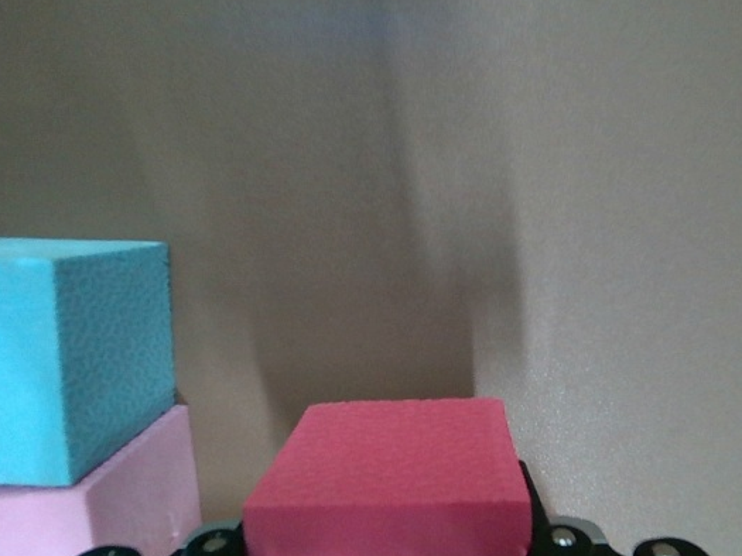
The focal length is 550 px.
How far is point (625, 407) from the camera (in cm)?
19.7
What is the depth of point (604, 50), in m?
0.181
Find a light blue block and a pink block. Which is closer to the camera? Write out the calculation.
Light blue block: at (77, 309), depth ~ 14.0 cm
Pink block: at (387, 512), depth ~ 10.9 cm
Compare the depths: 10.9 < 14.0
Closer: pink block
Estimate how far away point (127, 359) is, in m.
0.164
